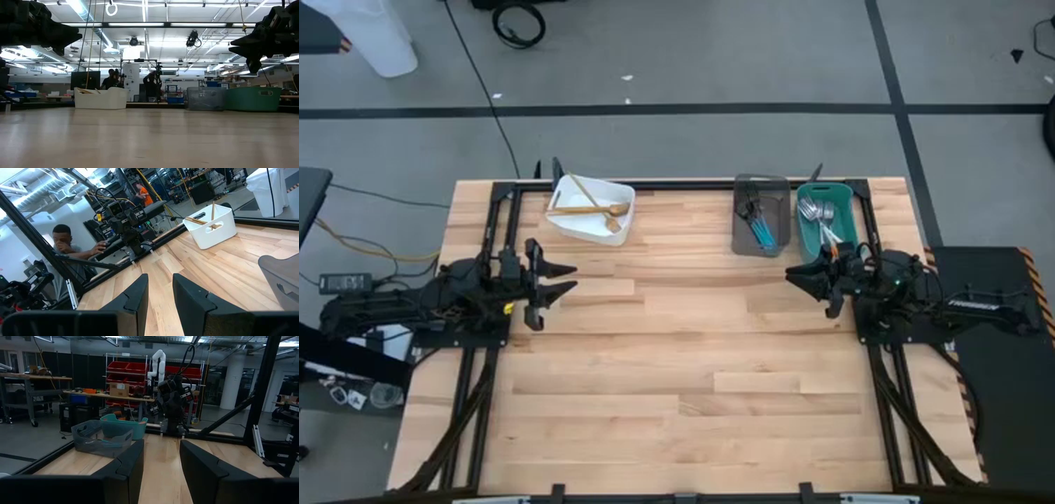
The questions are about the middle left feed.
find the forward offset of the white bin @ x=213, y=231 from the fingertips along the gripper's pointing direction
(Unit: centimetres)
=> 36.1cm
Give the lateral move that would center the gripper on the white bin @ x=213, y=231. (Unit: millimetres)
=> right by 185mm
